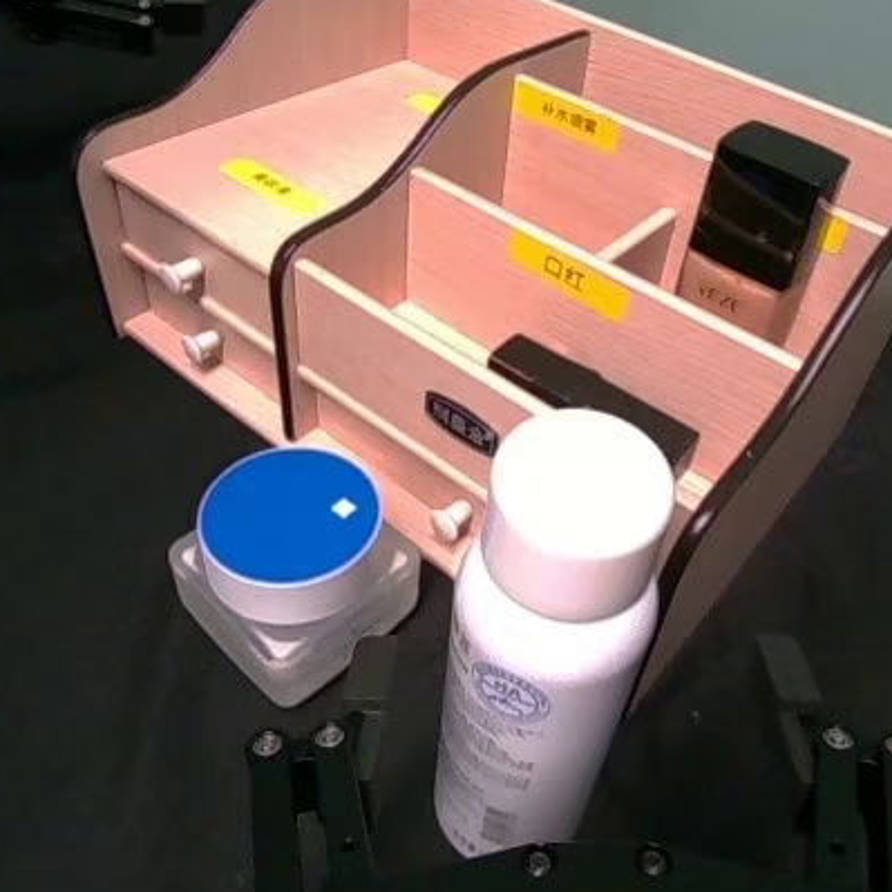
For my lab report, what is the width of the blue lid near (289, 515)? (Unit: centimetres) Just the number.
5.2

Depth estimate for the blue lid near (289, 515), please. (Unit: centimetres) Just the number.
25.9

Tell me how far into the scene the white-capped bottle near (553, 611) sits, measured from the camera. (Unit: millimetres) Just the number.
165

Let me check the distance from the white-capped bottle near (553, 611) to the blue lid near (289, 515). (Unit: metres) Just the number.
0.121

